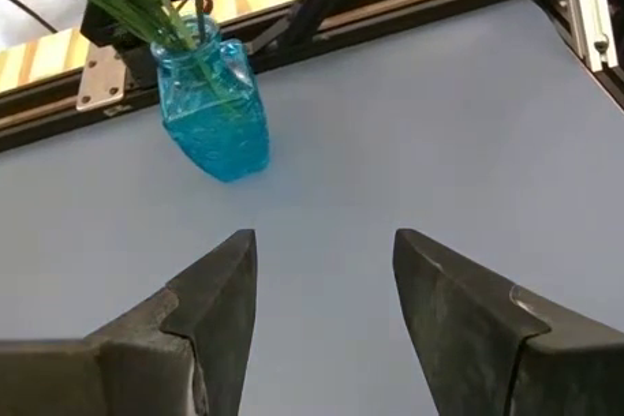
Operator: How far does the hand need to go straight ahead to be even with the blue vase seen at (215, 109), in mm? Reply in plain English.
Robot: Along the gripper's pointing direction, the blue vase seen at (215, 109) lies ahead of the fingertips by 192 mm.
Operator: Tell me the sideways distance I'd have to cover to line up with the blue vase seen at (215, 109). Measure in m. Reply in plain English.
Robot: The lateral shift required before the jaws line up with the blue vase seen at (215, 109) is 0.056 m left.
